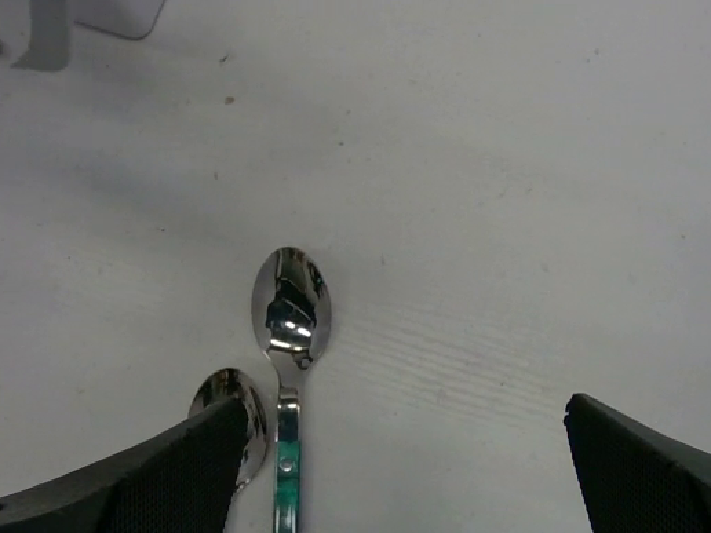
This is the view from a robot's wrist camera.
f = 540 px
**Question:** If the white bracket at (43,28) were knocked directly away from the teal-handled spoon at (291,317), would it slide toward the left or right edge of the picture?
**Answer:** Left

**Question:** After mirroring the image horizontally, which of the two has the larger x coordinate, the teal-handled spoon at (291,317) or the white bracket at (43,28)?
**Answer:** The white bracket

